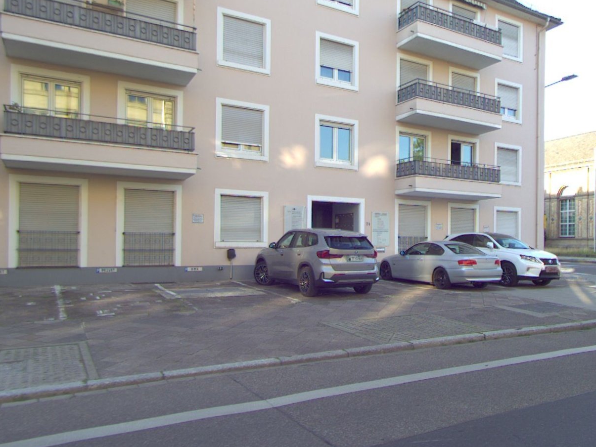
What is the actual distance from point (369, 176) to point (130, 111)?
815 cm

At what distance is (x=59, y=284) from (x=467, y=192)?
14.2 m

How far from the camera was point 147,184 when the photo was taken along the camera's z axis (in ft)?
46.7

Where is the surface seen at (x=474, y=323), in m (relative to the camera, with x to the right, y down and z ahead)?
(3.11, 1.69, 8.34)

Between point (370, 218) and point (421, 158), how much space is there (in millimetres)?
2748

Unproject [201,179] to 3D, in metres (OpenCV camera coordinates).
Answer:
(-2.87, -1.25, 14.88)

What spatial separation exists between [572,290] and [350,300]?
673cm

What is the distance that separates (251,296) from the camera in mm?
10908

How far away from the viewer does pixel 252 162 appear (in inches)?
615

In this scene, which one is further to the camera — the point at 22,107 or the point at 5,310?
the point at 22,107

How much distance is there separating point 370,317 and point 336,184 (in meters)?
8.56

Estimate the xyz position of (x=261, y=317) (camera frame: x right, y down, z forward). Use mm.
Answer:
(-639, 1625, 8809)

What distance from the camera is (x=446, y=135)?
63.5 feet

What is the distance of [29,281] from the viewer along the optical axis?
12.7m

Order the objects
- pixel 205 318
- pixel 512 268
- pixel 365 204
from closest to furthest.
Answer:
pixel 205 318, pixel 512 268, pixel 365 204

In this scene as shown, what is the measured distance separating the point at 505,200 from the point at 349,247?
12.4m

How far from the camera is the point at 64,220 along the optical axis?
1334 centimetres

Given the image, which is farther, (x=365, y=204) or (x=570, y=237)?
(x=570, y=237)

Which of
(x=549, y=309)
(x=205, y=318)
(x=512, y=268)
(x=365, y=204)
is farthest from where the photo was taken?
(x=365, y=204)

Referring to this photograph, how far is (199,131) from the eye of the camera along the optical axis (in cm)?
1488

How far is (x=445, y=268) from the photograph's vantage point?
13.6 m

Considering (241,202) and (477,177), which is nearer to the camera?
(241,202)

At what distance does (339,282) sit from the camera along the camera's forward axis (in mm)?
11611
